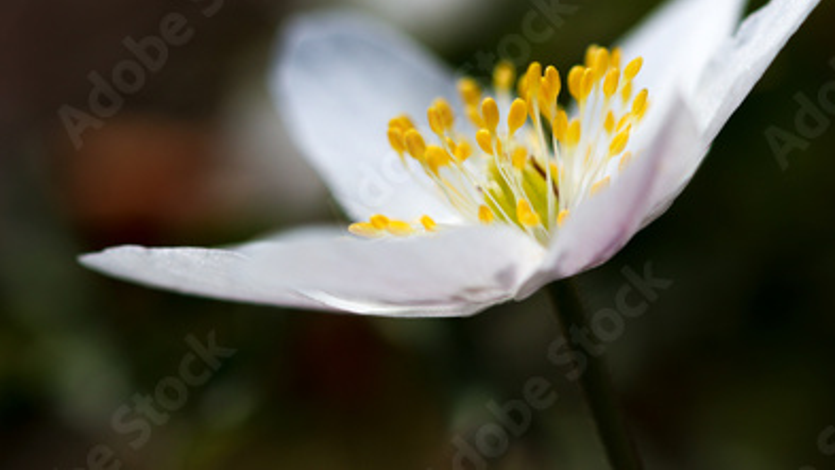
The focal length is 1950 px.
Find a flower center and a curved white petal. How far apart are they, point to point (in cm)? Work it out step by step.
Flower center: pixel (521, 145), depth ≈ 9.0 cm
Curved white petal: pixel (343, 269), depth ≈ 7.2 cm
Gap in the image plane ≈ 0.8 cm
Depth gap = 9.0 - 7.2 = 1.8 cm
Straight-line distance = sqrt(gap in the image plane^2 + depth gap^2) = sqrt(0.8^2 + 1.8^2) = 2.0 cm
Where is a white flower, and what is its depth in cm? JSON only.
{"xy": [489, 152], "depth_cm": 8.5}
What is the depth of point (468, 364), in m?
0.11
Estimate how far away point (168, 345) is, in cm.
11.4
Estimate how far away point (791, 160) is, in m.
0.12
